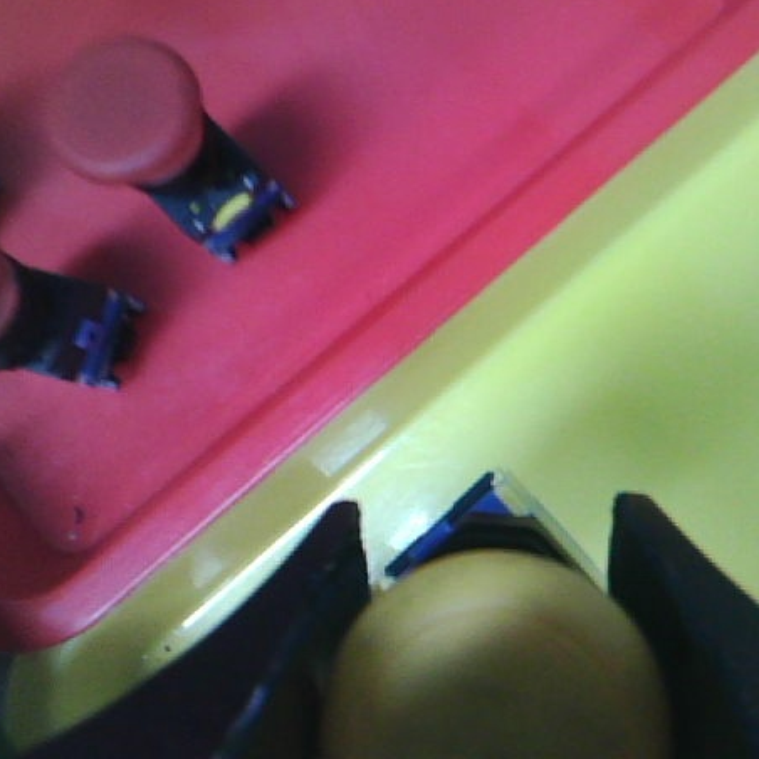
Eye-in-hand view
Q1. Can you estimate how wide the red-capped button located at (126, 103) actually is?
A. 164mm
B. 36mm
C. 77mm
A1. B. 36mm

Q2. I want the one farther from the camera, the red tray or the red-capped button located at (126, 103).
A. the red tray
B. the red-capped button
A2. A. the red tray

